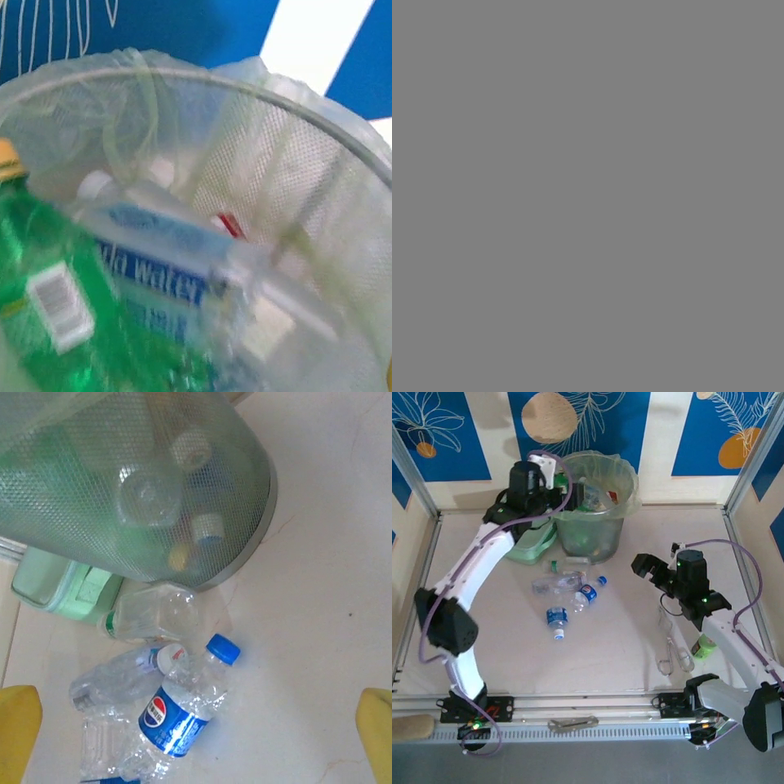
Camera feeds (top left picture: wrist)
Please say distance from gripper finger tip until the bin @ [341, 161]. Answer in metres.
Around 0.230 meters, I'd say.
